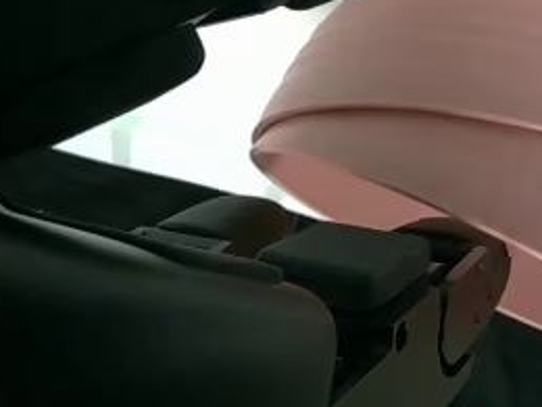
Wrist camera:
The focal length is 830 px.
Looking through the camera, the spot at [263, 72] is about 33.5 cm away.
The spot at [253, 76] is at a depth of 34.3 cm.
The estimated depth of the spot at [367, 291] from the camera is 11.7 cm.
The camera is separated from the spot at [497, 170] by 14.6 cm.
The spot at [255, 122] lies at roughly 39.9 cm from the camera.
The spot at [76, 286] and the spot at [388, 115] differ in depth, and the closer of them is the spot at [76, 286].
